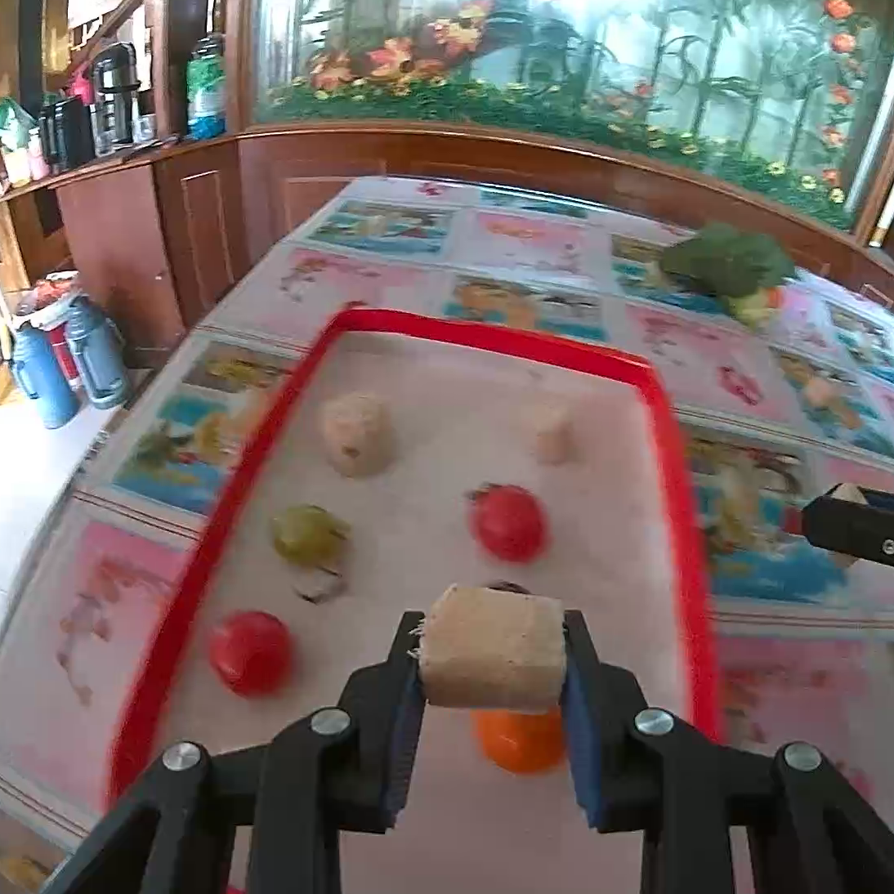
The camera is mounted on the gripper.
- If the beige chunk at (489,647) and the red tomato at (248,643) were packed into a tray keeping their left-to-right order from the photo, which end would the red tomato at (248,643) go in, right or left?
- left
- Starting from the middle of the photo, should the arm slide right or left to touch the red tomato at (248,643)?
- left
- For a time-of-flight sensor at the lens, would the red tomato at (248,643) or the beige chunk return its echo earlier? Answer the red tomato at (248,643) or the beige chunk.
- the beige chunk
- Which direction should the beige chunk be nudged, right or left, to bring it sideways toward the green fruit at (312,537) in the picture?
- left
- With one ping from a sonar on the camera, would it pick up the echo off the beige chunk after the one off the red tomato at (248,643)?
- no
